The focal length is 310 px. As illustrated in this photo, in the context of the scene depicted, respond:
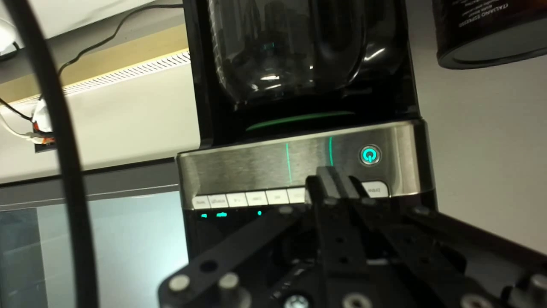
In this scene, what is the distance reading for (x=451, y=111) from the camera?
0.479m

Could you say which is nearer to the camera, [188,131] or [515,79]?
[515,79]

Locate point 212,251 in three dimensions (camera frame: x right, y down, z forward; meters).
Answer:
(-0.019, 0.031, 0.099)

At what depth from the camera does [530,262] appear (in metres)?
0.095

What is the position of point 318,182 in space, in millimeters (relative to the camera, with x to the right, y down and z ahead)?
(22, 14, 157)

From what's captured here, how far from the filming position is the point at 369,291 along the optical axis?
75 mm

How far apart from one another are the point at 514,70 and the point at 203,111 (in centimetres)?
44.4

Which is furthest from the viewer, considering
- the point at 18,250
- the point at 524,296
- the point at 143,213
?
the point at 18,250

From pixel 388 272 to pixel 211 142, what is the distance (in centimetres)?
23.7

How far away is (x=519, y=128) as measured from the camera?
0.451 m

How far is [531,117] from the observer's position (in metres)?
0.445

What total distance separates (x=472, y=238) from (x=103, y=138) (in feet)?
2.827

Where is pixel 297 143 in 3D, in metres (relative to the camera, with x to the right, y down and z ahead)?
(0.016, -0.007, 0.216)

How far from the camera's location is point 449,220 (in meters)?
0.118

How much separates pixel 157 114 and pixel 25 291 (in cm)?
84.6

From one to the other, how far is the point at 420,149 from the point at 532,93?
38.3 centimetres

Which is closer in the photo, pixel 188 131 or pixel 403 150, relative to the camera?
pixel 403 150

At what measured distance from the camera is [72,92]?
0.805 m

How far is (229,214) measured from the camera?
23.5 cm

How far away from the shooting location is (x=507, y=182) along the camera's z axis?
1.509ft

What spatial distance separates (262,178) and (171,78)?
1.940 feet

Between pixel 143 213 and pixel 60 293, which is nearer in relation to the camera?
pixel 143 213

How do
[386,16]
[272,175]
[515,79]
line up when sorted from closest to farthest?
[386,16] < [272,175] < [515,79]
